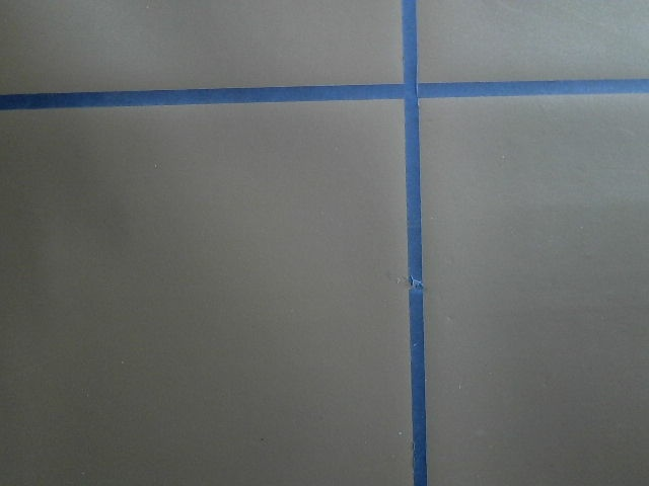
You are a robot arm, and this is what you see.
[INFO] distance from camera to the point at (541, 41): 33 centimetres
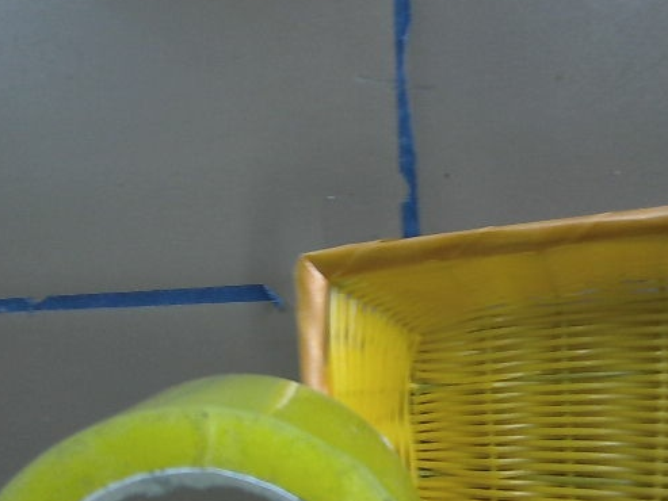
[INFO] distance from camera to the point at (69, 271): 43 centimetres
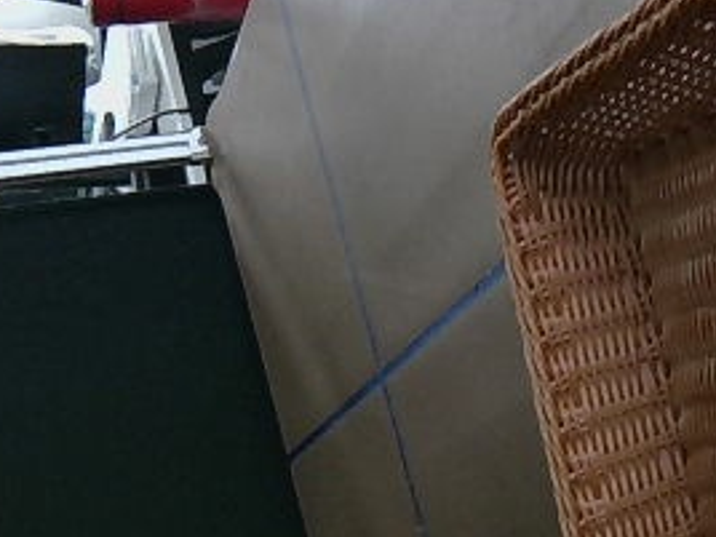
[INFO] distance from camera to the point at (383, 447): 107 centimetres
